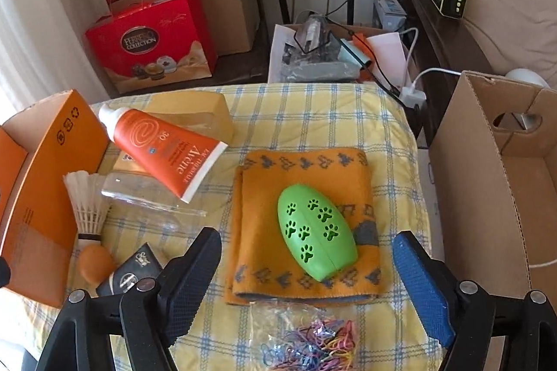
Query: If this image were displayed mirrored, would the orange cream tube at pixel (162, 150) show up on the left or right half?
A) right
B) left
Result: A
Query: Which of the green egg-shaped toy at pixel (316, 238) or the orange cream tube at pixel (162, 150) survives longer if the picture is cropped downward from its top?
A) the green egg-shaped toy
B) the orange cream tube
Result: A
Query: Suppose the picture is shown in a mirror. Does the open brown carton at pixel (530, 219) then appear on the right?
A) no
B) yes
Result: A
Query: Suppose a robot labels objects in order along a horizontal pass, and the orange cream tube at pixel (162, 150) gets a later label than the green egg-shaped toy at pixel (316, 238). Did it start at the left or right?
A) right
B) left
Result: A
